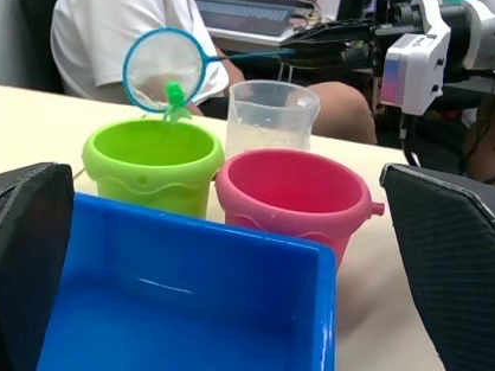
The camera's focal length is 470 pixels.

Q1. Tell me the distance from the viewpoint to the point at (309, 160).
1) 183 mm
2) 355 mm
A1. 2) 355 mm

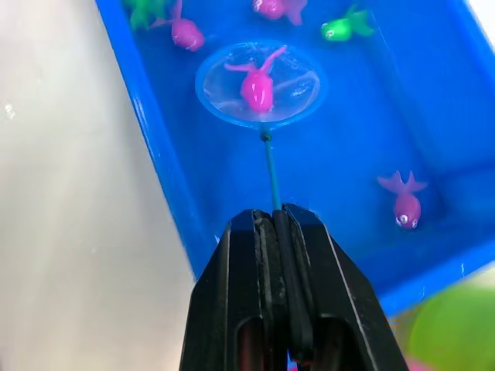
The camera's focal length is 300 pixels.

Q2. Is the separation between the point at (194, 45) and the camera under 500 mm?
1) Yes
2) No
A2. 1) Yes

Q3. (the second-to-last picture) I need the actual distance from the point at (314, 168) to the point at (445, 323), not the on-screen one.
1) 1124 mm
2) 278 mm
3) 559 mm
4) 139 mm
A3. 2) 278 mm

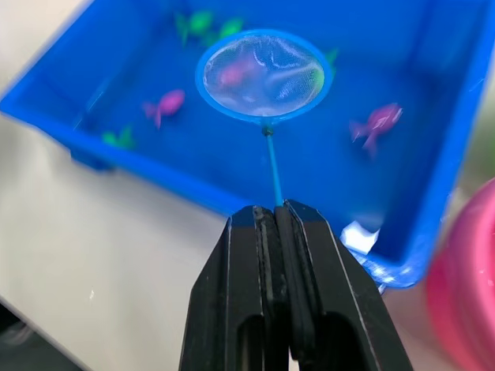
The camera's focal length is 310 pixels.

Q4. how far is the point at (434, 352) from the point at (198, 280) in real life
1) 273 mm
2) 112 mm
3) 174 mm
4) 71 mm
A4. 3) 174 mm

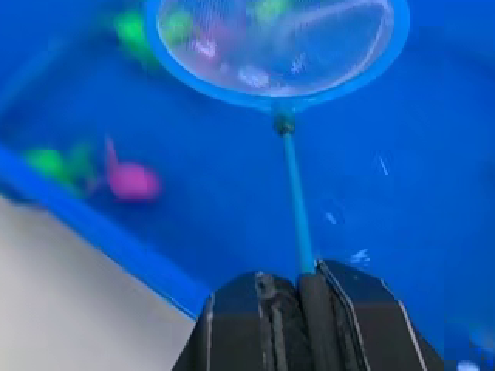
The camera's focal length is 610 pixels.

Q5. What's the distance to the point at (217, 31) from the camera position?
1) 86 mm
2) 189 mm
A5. 2) 189 mm

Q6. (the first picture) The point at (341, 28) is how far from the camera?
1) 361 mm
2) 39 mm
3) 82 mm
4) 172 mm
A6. 1) 361 mm

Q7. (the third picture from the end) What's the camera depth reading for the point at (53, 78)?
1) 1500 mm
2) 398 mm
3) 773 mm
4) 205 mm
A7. 4) 205 mm

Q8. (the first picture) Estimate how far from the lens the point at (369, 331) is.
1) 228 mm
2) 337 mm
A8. 2) 337 mm

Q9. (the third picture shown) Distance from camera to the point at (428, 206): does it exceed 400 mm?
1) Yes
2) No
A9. 2) No

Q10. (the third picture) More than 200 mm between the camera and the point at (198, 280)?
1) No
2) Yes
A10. 1) No

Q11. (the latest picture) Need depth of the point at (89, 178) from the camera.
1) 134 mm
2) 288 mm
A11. 2) 288 mm

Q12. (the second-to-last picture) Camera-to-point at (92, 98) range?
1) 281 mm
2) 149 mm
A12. 1) 281 mm

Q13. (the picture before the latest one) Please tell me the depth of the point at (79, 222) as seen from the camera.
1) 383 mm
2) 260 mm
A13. 2) 260 mm

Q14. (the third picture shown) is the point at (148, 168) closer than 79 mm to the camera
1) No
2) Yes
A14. 1) No

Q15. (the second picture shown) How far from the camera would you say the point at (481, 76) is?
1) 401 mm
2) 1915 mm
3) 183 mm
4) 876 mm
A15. 3) 183 mm

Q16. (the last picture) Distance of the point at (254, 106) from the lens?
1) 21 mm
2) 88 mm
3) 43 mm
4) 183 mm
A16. 4) 183 mm

